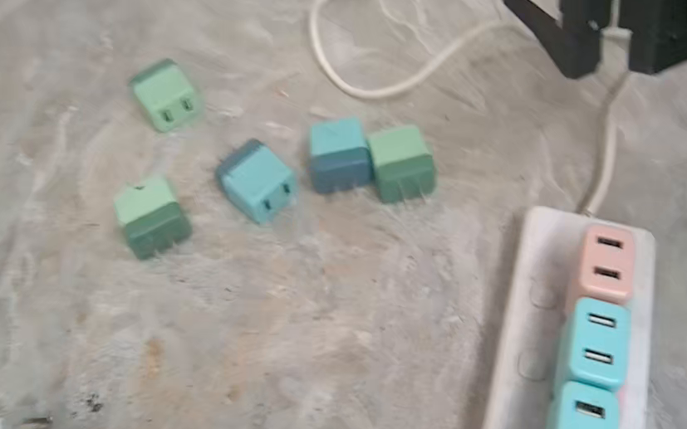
The white power strip seen at (506, 391) and the surface at (312, 377): which one is nearer to the camera? Use a full sentence.

The white power strip seen at (506, 391) and the surface at (312, 377) differ in depth, and the closer of them is the white power strip seen at (506, 391).

Which is farther from the spot the photo was taken from, the surface at (375, 90) or the surface at (278, 221)? Use a full sentence.

From the camera's viewpoint, the farther of the surface at (375, 90) and the surface at (278, 221) is the surface at (375, 90).

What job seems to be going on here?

Plugging adapters into a power strip, or unplugging them.

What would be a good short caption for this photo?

Colorful plug adapters beside a white power strip.

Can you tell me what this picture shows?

Several green and blue plug adapters lie scattered on a grey marbled surface beside a white strip that has pink and blue adapters on it, with a black gripper at the top right corner.

